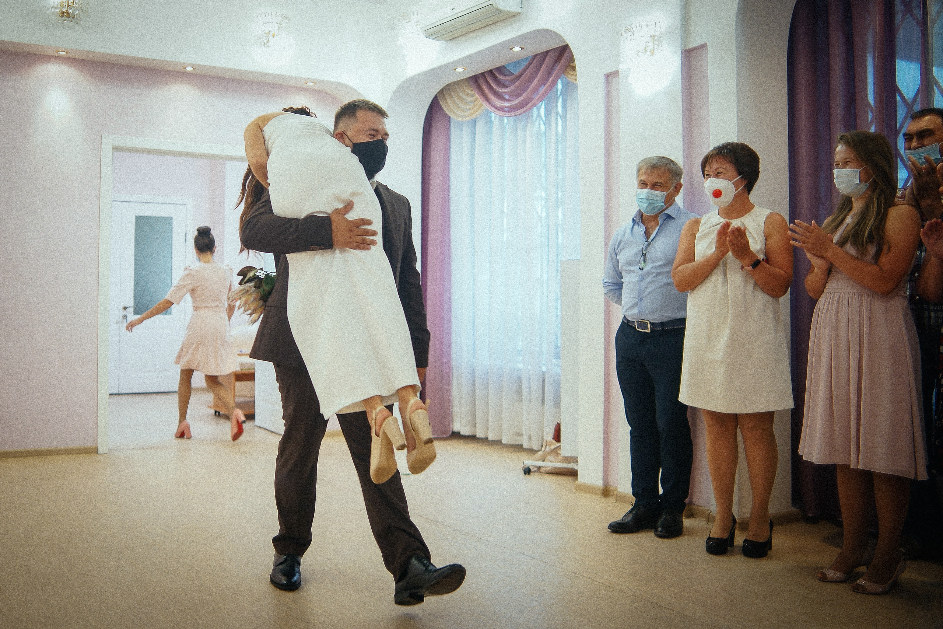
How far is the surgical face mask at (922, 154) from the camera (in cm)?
300.0
